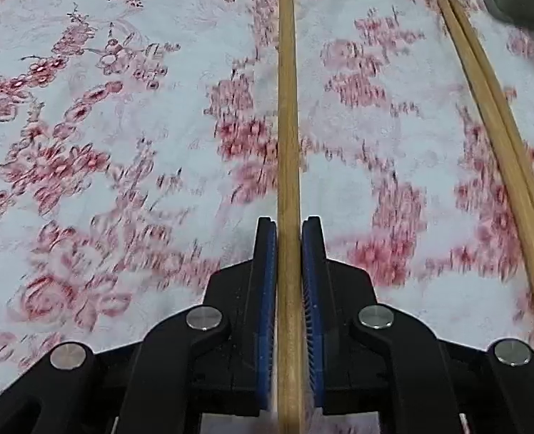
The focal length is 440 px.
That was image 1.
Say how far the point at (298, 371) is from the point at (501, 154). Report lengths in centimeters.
11.0cm
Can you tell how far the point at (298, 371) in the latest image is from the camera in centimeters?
11.3cm
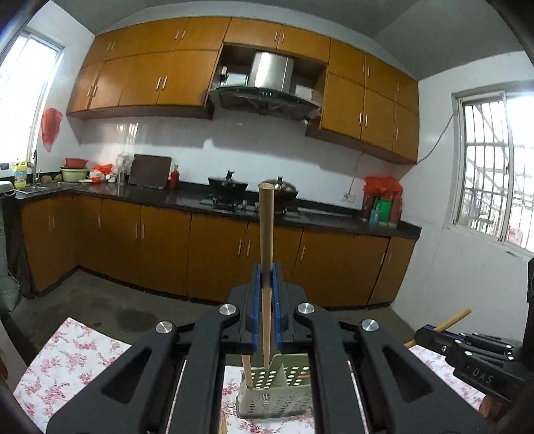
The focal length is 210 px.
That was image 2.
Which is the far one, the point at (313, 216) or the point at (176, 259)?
The point at (313, 216)
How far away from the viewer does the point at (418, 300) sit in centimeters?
133.8cm
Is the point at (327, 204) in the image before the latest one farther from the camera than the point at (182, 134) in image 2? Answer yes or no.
No
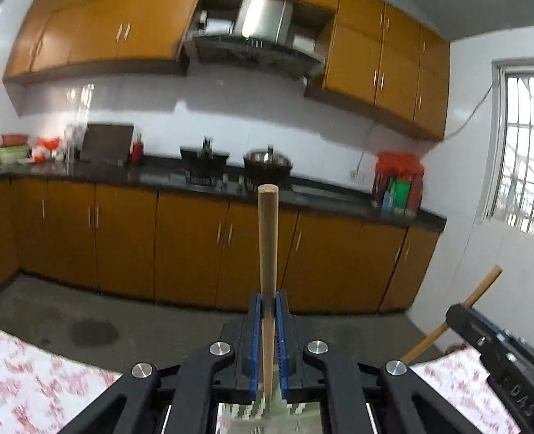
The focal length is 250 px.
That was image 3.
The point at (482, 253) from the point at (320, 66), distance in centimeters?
156.5cm
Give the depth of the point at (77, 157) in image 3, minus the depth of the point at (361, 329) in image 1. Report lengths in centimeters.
139.1cm
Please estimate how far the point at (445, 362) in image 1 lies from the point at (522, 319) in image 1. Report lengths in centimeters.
7.4cm
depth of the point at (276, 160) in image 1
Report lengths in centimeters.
14.7cm
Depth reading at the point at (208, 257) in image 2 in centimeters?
133.5cm
